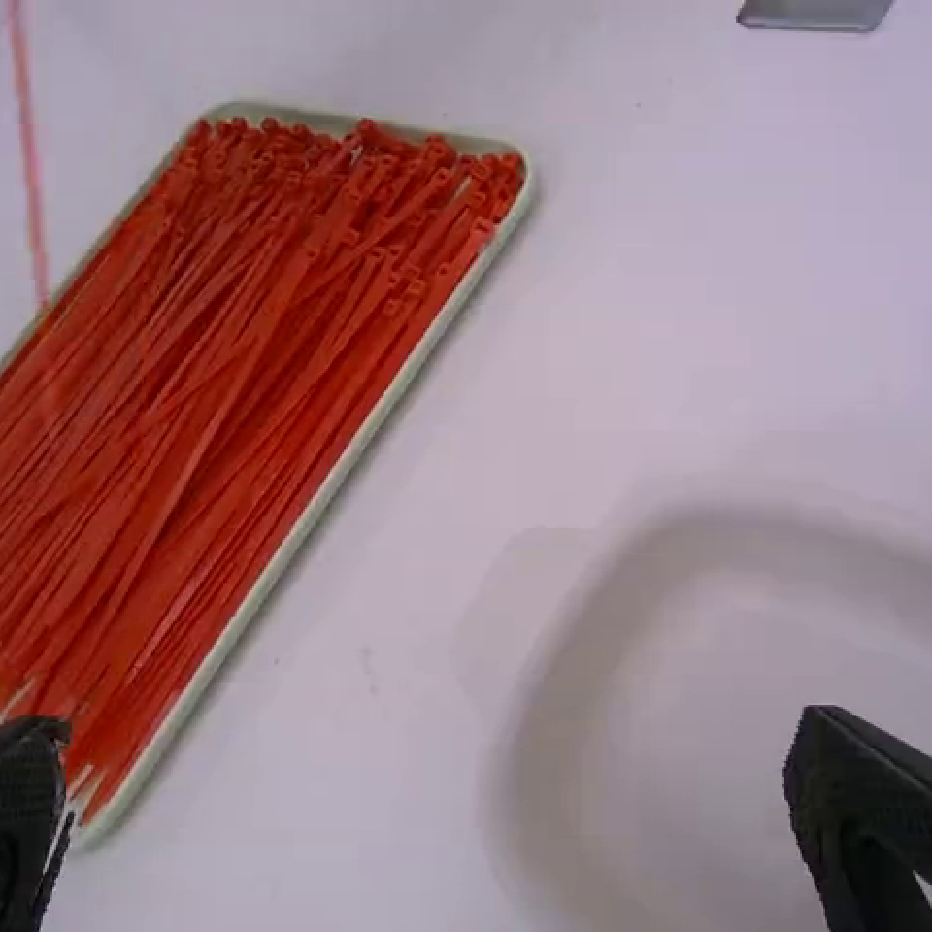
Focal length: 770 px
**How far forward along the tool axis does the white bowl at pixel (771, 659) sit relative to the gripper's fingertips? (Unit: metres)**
0.117

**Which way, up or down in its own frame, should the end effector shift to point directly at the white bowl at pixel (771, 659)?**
down

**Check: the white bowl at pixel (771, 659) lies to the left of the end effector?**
Nope.

